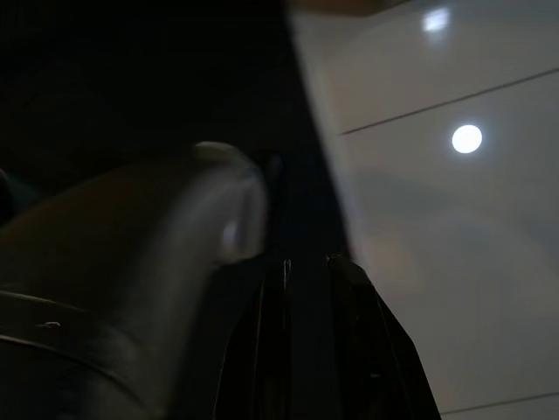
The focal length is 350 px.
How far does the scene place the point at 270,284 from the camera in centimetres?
8.9

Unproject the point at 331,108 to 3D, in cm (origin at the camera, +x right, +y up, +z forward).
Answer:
(8.5, 15.6, 57.8)

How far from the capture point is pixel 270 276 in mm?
93

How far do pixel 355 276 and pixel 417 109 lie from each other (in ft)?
1.781

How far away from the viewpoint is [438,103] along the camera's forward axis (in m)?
0.559

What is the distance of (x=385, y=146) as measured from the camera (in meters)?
0.578

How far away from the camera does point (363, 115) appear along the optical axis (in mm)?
575

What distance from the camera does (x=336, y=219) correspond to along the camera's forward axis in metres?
0.591

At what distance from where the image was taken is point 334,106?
1.893 ft

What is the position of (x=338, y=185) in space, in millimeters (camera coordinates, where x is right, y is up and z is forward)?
(98, 33, 589)

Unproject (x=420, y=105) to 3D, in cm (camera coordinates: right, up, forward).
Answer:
(22.4, 15.8, 56.3)

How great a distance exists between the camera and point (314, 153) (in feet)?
1.927

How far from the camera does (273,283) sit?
0.090m
